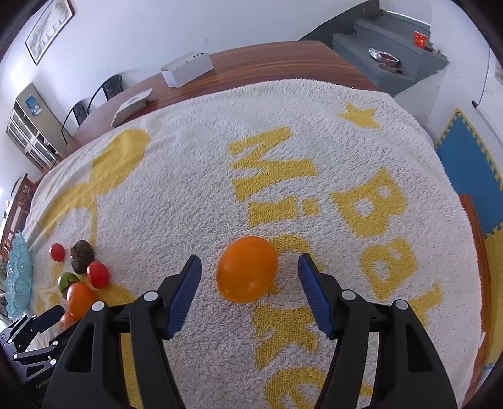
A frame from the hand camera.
- If the robot clears objects from right to left in the image, which does it pick first, the glossy orange fruit @ (247, 267) or the red tomato @ (98, 274)?
- The glossy orange fruit.
- Suppose this photo were printed on window glass so it reads correctly from indoors. Seen from outdoors, is the red tomato @ (98, 274) to the left or right of the glossy orange fruit @ (247, 267)?
- Right.
